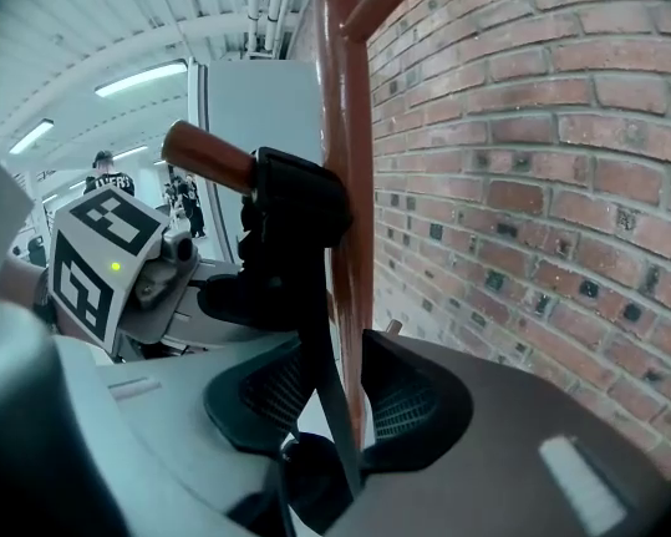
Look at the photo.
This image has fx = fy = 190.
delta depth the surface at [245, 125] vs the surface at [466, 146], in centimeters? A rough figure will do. 19 centimeters
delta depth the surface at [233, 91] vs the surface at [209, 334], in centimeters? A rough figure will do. 30 centimeters
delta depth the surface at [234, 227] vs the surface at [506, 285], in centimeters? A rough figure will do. 31 centimeters
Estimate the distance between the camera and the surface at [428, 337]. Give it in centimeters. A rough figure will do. 58 centimeters
